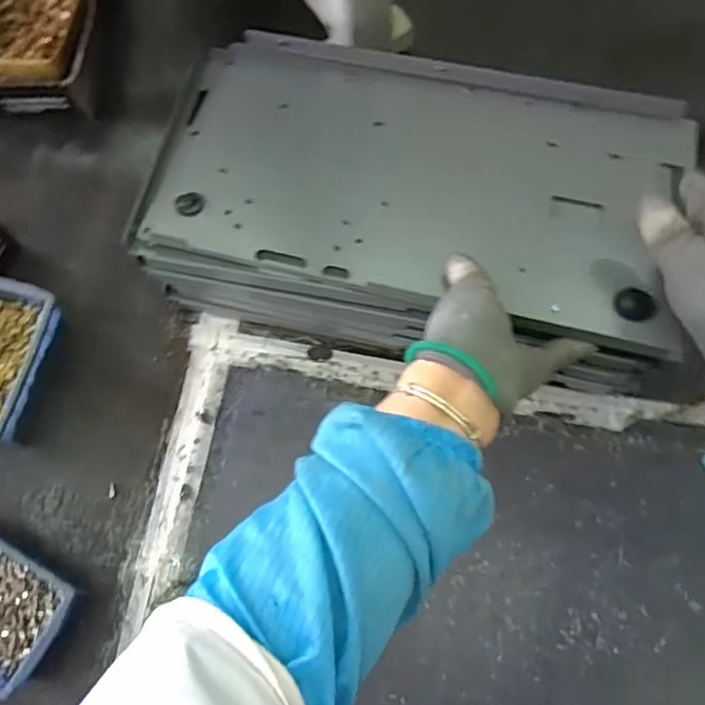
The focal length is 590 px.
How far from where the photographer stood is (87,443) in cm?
52.3

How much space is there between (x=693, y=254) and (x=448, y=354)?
0.183 metres

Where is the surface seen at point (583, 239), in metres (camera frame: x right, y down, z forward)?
(0.181, -0.087, 0.502)

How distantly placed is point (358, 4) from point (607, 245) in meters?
0.315

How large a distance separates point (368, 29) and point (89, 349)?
16.24 inches

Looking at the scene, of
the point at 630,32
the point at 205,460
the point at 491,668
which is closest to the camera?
the point at 491,668

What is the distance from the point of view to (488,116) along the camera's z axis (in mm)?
548

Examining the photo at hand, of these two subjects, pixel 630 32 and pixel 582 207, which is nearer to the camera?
pixel 582 207

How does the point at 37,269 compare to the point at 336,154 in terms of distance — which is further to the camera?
the point at 37,269

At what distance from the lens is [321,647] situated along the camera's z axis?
26.8cm

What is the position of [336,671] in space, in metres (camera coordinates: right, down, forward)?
(-0.008, 0.154, 0.274)

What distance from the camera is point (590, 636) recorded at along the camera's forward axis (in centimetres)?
48.3

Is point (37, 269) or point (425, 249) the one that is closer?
point (425, 249)

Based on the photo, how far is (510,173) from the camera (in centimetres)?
51.7

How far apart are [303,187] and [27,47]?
382 millimetres

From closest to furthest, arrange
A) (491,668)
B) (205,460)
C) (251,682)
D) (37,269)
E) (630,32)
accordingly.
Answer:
(251,682) → (491,668) → (205,460) → (37,269) → (630,32)

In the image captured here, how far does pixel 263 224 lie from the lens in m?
0.487

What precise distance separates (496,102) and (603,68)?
0.782 feet

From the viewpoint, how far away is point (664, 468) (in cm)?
53.2

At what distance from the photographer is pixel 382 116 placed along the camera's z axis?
54.2 centimetres

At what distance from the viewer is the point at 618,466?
53.4cm

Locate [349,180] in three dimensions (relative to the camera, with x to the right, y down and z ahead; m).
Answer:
(-0.004, -0.141, 0.509)

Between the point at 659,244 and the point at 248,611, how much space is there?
370 millimetres
